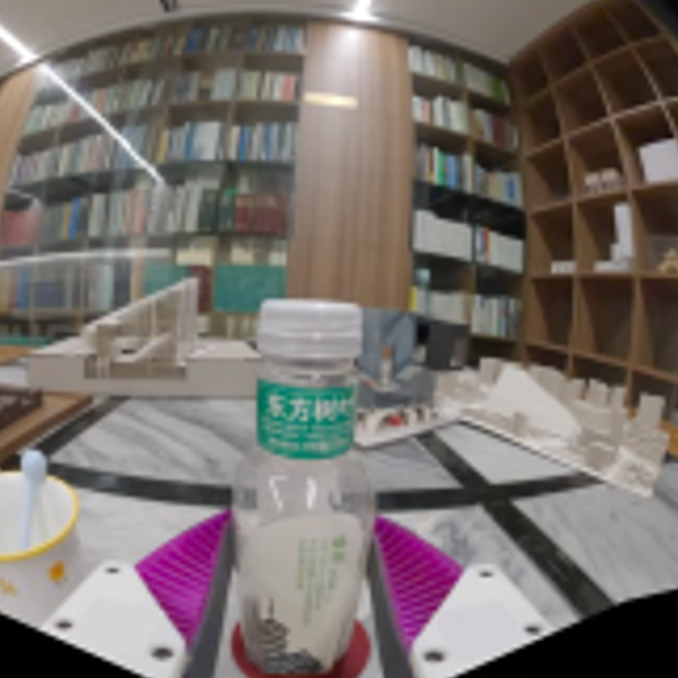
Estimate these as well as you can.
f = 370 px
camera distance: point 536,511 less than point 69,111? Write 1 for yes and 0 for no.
1
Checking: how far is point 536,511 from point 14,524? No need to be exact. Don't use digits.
fifty centimetres
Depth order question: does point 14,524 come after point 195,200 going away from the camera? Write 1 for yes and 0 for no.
0
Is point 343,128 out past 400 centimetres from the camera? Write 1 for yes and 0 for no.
0
